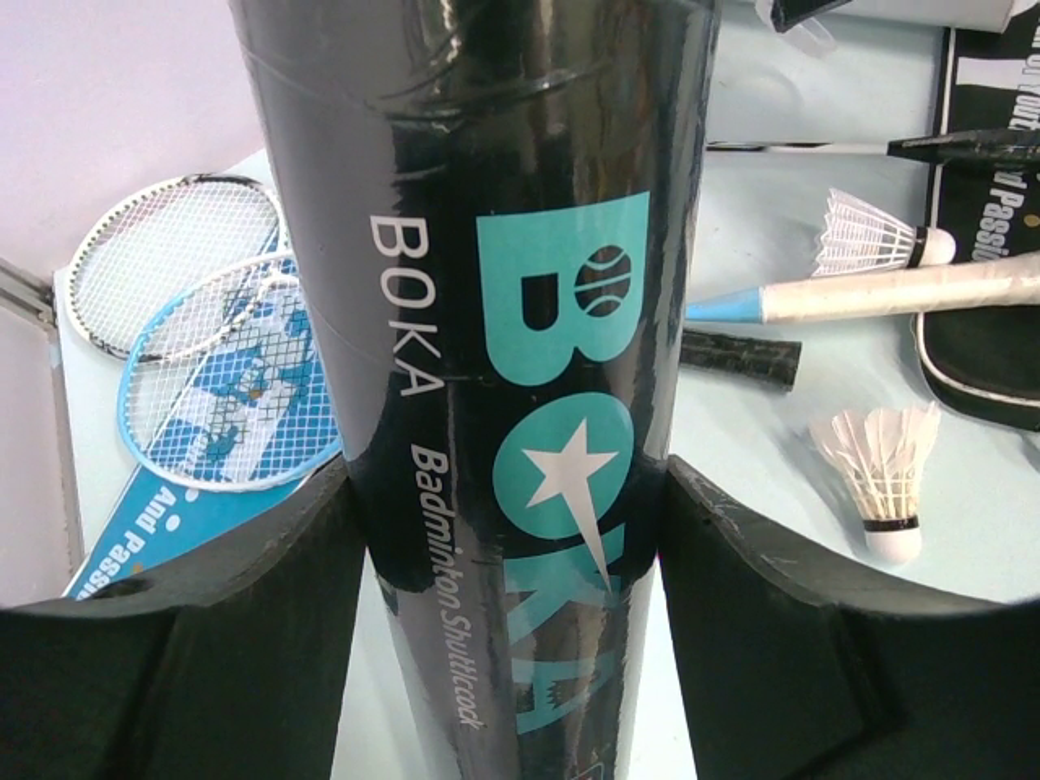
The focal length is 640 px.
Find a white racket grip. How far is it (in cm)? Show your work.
Location: (998, 283)
Edge pixels: (899, 272), (903, 312)
Span in pixels = sqrt((903 - 899)**2 + (312 - 272)**2) = 40 px
True span ~ 2.4 cm
Distance from the camera = focal length * true span / span in pixels = 640 * 2.4 / 40 = 38.4 cm
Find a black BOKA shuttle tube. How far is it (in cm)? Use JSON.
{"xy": [485, 163], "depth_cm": 7.6}
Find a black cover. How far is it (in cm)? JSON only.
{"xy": [980, 356], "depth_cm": 36.0}
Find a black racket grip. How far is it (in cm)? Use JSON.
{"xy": [764, 361], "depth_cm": 39.0}
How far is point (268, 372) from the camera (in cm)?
49.6
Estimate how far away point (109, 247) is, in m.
0.617
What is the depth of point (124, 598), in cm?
7.0
